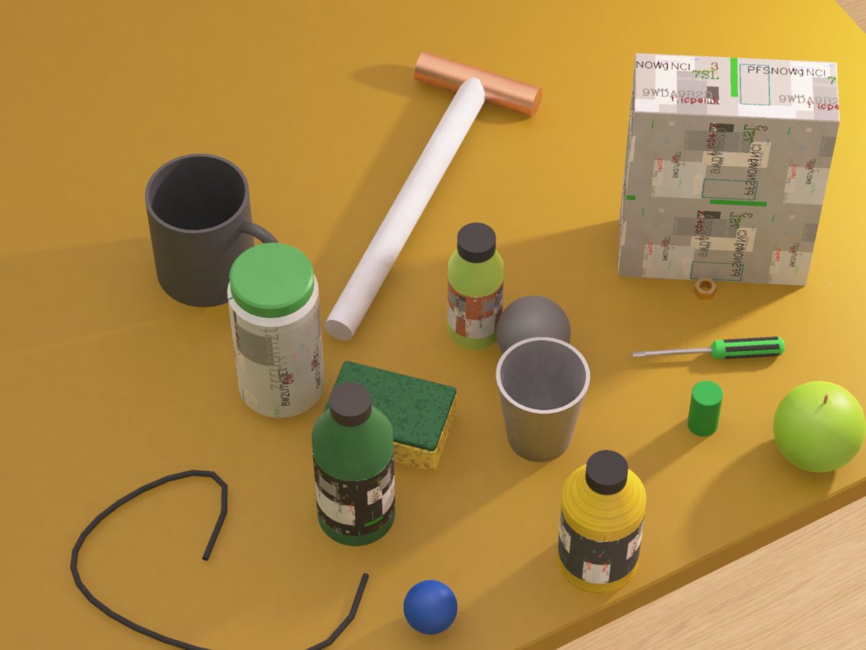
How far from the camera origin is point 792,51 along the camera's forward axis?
2.049 metres

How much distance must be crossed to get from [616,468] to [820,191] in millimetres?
312

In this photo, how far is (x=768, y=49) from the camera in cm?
205.1

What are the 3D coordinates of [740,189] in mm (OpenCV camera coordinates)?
(240, -106, 1799)

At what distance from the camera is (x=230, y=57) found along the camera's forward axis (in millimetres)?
2047

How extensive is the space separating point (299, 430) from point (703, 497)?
1.046 ft

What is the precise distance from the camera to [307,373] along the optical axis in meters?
1.774

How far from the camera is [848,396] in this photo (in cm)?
175.3

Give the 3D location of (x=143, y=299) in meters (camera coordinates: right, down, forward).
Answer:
(-0.237, -0.021, 1.884)

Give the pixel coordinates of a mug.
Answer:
(196, 206)

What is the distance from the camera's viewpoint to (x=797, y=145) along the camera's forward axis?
1754 mm

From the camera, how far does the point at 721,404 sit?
1781 mm

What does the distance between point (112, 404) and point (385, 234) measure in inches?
10.40

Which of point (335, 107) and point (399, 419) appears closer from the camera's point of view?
point (399, 419)

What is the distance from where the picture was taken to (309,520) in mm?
1756

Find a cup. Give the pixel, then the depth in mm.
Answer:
[541, 387], 1794 mm

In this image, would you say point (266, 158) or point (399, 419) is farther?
point (266, 158)

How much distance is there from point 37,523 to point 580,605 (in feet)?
1.368
